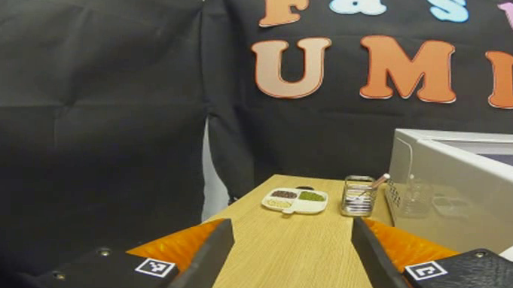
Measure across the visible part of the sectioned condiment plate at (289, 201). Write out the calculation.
True size ≈ 17.2 cm
Edges: (261, 201), (327, 201)
Size in pixels = 327 − 261 = 66 px
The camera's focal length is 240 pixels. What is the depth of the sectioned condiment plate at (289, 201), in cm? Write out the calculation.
Depth = focal length × true size / size in pixels = 240 × 17.2 / 66 = 62.5 cm
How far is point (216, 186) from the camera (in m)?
1.082
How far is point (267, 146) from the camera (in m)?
0.997
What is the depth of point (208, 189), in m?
1.090
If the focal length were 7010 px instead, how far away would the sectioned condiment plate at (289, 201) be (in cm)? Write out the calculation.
Depth = focal length × true size / size in pixels = 7010 × 17.2 / 66 = 1826.8 cm
